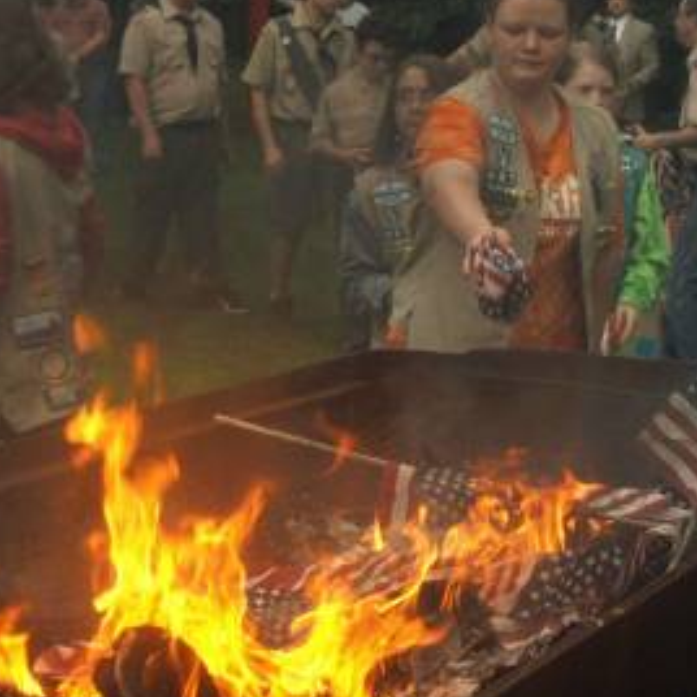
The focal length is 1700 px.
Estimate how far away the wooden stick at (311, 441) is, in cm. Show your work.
Edge pixels: (213, 419), (407, 467)
True size ≈ 41.7 cm
Size in the image = √((407 − 213)² + (467 − 419)²) = 200 px
Distance from the camera = focal length × true size / size in the image = 1700 × 41.7 / 200 = 354.4 cm
